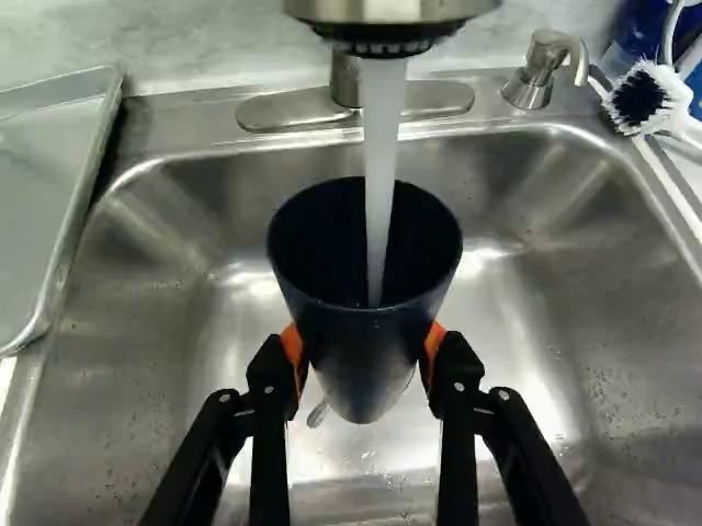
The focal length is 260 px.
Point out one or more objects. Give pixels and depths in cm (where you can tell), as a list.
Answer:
- dark blue cup (357, 378)
- metal tray (44, 187)
- soap dispenser (534, 75): 27.3 cm
- brush (644, 102): 24.7 cm

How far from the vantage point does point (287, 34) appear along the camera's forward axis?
28.8 centimetres

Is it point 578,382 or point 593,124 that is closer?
point 593,124

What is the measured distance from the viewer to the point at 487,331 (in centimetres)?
40.6

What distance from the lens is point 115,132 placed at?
11.13 inches

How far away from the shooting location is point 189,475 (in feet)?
0.289

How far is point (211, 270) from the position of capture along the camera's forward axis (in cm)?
39.5

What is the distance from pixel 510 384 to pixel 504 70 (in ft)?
1.368

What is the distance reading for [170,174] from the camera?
280 millimetres

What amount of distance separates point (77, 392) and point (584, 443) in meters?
0.544

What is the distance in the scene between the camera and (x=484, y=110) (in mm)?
292

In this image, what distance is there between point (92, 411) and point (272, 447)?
0.812 feet

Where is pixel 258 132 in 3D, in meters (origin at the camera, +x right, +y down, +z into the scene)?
(-0.111, -0.153, 0.279)

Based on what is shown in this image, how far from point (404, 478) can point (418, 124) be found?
16.85 inches

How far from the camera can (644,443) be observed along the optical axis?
0.846 feet

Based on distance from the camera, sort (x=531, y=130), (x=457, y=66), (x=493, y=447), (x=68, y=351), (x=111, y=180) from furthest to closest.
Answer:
(x=457, y=66)
(x=531, y=130)
(x=111, y=180)
(x=68, y=351)
(x=493, y=447)

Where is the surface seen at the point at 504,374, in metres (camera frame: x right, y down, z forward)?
(0.207, 0.145, 0.382)

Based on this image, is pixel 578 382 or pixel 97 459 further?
pixel 578 382
